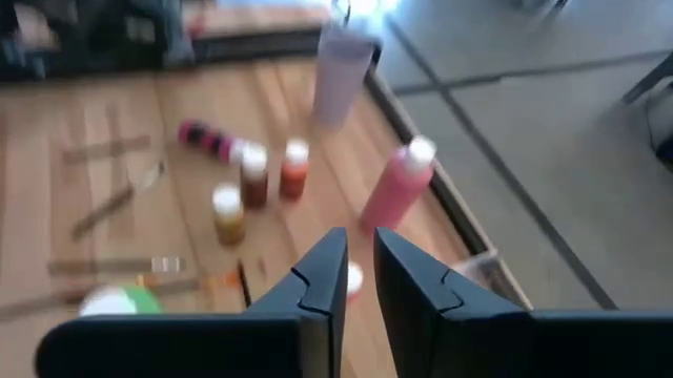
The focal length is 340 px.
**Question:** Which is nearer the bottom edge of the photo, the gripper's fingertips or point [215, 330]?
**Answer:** point [215, 330]

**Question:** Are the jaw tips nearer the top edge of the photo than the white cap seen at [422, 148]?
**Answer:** no

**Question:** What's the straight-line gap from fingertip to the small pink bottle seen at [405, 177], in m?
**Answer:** 0.264

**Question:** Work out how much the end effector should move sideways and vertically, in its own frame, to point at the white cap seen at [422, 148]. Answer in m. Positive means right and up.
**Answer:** (0.077, -0.031)

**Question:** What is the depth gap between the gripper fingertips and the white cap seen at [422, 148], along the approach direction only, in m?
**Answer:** 0.243

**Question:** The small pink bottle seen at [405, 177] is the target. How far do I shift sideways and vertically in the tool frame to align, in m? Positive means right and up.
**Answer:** (0.064, -0.064)

